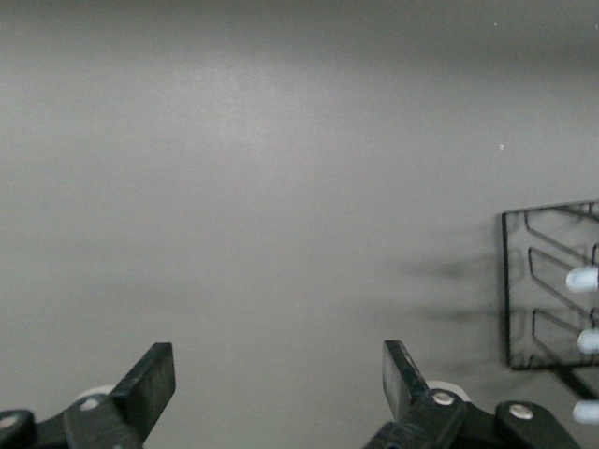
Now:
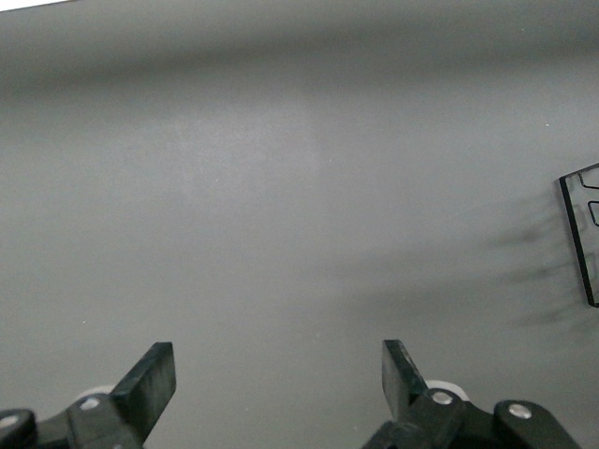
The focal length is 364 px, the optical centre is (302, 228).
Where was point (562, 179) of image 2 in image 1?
[505, 214]
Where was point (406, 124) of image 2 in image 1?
[336, 113]
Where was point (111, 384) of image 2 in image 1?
[2, 316]
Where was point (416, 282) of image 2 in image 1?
[314, 292]
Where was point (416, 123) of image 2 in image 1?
[347, 114]
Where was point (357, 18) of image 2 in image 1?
out of view
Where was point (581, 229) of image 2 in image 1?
[516, 278]
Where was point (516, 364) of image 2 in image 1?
hidden
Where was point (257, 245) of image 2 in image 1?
[157, 212]
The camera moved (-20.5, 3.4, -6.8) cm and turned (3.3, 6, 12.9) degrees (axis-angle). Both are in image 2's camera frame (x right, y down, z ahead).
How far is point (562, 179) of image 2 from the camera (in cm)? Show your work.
In image 1: (505, 214)
Lens distortion: small
Without the rotation = (505, 214) rotated by (-3.3, -6, -12.9) degrees = (452, 197)
Shift in x = 452 − 562 = -110 px
Pixels from centre = 452 − 302 = 150 px
Depth = (focal length × move right − pixels from centre × move ahead) ÷ shift = (364 × (-20.5) − 150 × (-6.8)) ÷ (-110) = (-7462 − (-1020)) ÷ (-110) = -6442 ÷ (-110) = 58.6 cm
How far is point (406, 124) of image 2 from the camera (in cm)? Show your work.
In image 1: (336, 113)
Lens distortion: small
Without the rotation = (336, 113) rotated by (-3.3, -6, -12.9) degrees = (274, 135)
Shift in x = 274 − 406 = -132 px
Pixels from centre = 274 − 302 = -28 px
Depth = (focal length × move right − pixels from centre × move ahead) ÷ shift = (364 × (-20.5) − (-28) × (-6.8)) ÷ (-132) = (-7462 − 190.4) ÷ (-132) = -7652.4 ÷ (-132) = 58.0 cm
